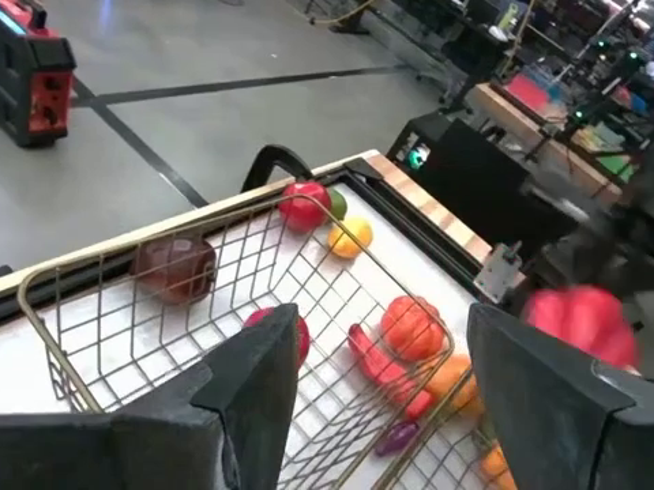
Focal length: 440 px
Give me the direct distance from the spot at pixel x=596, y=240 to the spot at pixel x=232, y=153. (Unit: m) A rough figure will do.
2.1
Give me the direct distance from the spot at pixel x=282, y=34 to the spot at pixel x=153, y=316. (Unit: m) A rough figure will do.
3.8
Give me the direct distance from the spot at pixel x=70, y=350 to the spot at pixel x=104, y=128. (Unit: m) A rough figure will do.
1.8
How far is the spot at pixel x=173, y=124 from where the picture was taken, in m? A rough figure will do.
2.2
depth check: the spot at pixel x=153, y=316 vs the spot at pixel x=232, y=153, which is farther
spot at pixel x=232, y=153
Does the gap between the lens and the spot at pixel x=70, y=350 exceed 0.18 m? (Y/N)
Y.
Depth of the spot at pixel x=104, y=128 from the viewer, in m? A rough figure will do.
1.9
